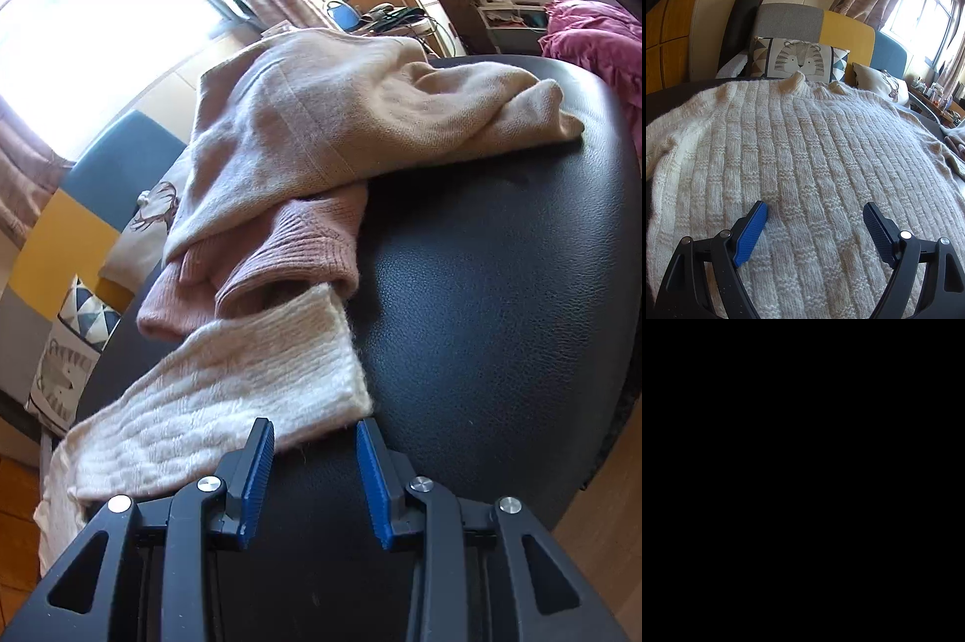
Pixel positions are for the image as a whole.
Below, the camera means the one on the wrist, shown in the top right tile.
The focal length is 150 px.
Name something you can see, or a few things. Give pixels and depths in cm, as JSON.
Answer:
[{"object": "tiger cushion", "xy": [799, 60], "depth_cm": 61.0}]

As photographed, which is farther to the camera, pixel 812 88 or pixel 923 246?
pixel 812 88

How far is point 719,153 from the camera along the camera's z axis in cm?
13.6

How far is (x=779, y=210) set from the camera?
113 mm

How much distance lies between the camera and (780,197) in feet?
0.395

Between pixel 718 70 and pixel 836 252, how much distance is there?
3.413 feet

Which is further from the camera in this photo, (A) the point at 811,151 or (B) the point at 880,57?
(B) the point at 880,57

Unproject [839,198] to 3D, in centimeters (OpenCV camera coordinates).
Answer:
(3.0, 3.5, 12.8)

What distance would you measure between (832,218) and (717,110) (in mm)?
199

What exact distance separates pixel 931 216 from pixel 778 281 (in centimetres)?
17.3

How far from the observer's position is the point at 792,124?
182 mm

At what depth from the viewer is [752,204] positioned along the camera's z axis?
0.112 metres

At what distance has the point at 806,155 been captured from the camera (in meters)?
0.156

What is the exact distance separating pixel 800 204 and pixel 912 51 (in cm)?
174.9

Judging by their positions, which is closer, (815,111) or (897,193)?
(897,193)

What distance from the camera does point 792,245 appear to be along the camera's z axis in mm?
95

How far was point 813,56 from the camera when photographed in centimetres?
61.6

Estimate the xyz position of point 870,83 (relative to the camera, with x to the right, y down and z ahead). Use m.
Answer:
(0.363, -0.442, 0.725)
